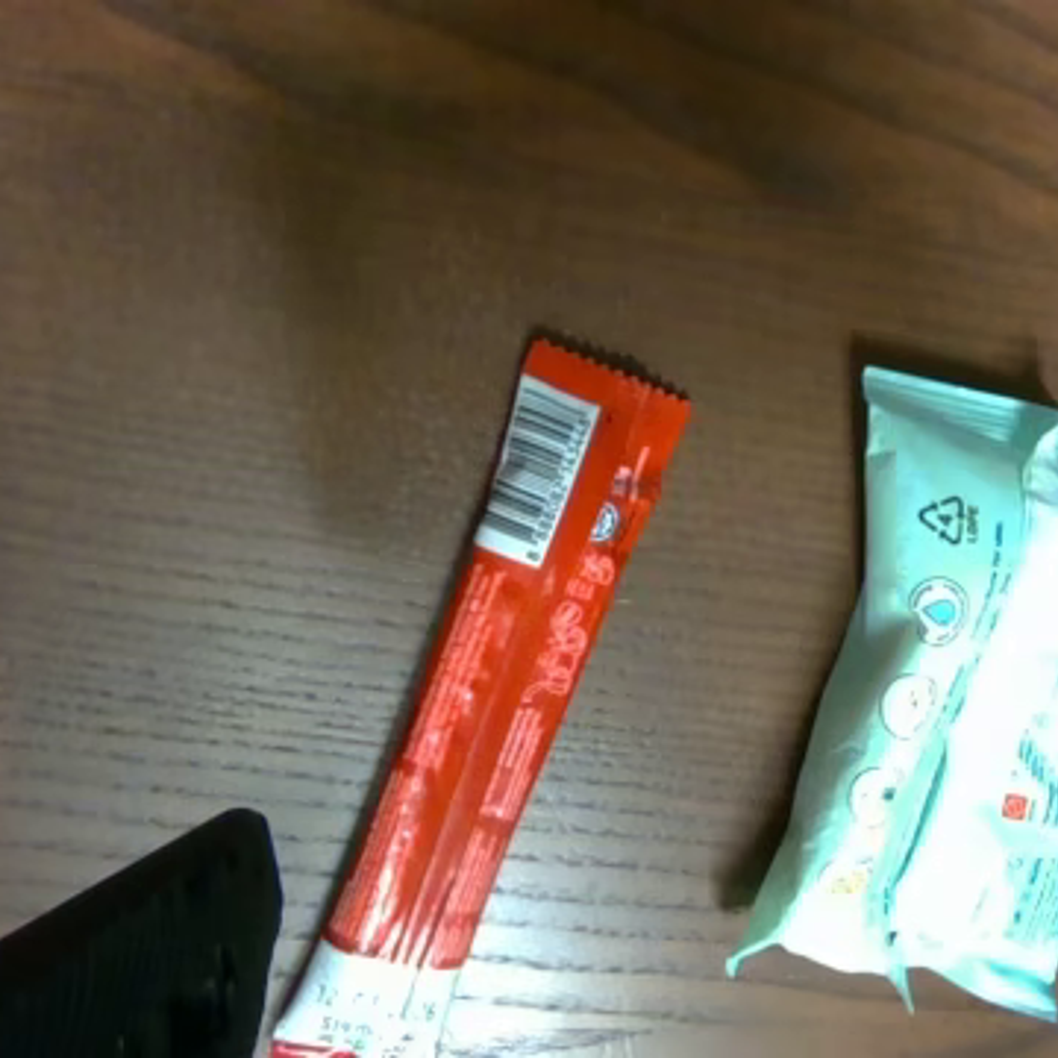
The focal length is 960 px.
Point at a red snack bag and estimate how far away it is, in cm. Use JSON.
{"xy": [592, 430], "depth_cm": 18.1}
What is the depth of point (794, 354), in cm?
19.4
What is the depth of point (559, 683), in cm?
18.9
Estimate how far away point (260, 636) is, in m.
0.18
